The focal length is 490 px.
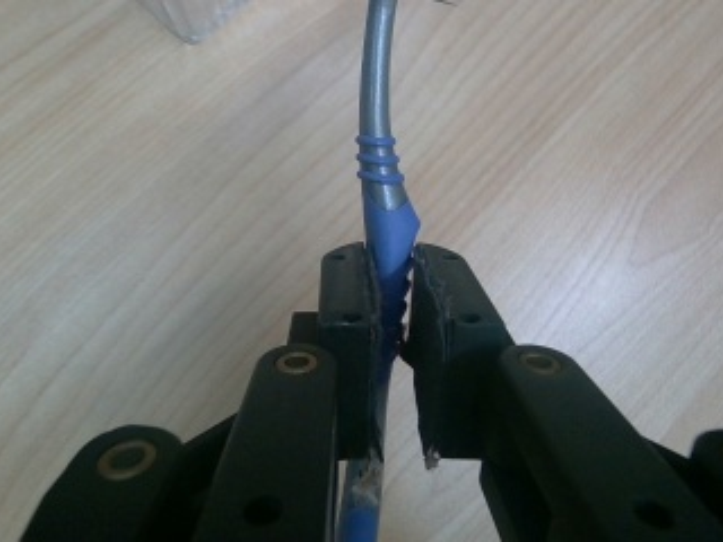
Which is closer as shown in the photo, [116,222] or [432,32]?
[116,222]

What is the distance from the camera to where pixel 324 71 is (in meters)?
0.185

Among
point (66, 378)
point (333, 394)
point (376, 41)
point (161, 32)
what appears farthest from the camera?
point (161, 32)

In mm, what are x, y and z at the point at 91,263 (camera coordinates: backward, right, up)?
(-167, -95, 3)

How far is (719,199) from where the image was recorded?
190 millimetres

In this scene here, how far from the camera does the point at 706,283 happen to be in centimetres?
18.5

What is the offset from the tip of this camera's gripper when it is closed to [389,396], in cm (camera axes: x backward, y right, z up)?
(-5.5, 0.4, -3.6)

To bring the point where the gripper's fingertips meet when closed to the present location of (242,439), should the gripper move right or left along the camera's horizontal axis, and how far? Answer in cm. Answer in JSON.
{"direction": "left", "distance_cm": 2.0}

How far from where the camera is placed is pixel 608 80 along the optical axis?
19.4 cm

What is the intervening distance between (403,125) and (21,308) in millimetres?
150

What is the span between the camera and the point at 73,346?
16.2cm

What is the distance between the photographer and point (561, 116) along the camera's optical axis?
0.189 m

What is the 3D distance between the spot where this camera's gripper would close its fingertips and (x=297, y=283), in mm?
66

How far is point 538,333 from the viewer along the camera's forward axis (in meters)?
0.177

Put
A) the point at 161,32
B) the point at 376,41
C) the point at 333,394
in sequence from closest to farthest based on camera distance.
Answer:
the point at 333,394 < the point at 376,41 < the point at 161,32

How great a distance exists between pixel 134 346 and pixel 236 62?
0.364 feet

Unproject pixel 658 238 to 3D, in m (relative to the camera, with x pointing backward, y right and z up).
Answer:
(-0.186, 0.110, 0.012)

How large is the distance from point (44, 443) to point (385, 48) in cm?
16.2

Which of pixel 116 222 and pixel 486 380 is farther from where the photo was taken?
pixel 116 222

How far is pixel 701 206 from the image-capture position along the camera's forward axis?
0.189 m

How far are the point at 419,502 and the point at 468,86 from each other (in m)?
0.151

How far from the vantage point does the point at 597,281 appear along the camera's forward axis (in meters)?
0.181

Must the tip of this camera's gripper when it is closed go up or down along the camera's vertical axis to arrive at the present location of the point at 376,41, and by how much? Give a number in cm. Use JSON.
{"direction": "up", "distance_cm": 5.1}

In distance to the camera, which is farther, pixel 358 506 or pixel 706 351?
pixel 706 351

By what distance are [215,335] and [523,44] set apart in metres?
0.161

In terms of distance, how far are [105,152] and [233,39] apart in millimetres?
64

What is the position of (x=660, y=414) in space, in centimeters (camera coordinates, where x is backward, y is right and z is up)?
(-17.6, 10.5, -5.1)
